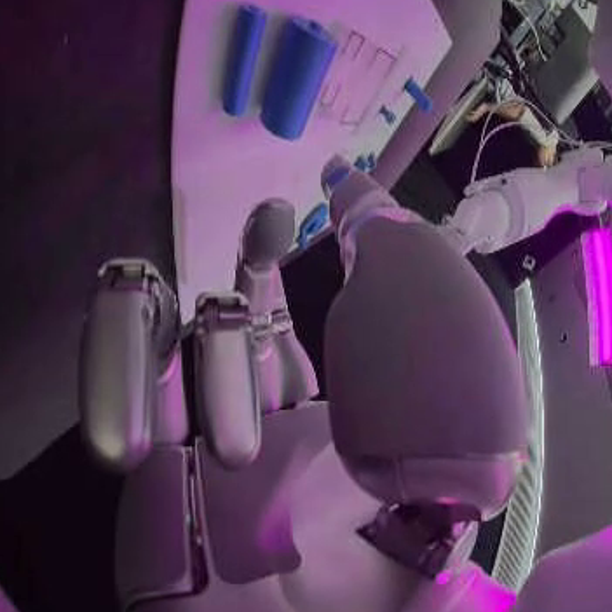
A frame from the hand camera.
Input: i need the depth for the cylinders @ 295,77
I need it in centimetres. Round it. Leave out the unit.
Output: 10
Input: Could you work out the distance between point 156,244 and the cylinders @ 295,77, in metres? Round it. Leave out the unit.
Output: 0.14
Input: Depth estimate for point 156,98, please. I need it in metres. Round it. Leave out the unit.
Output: 0.08
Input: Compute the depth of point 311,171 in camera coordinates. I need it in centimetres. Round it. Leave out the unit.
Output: 26
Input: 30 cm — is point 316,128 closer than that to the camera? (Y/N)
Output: Y
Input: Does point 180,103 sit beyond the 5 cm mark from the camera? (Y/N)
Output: Y
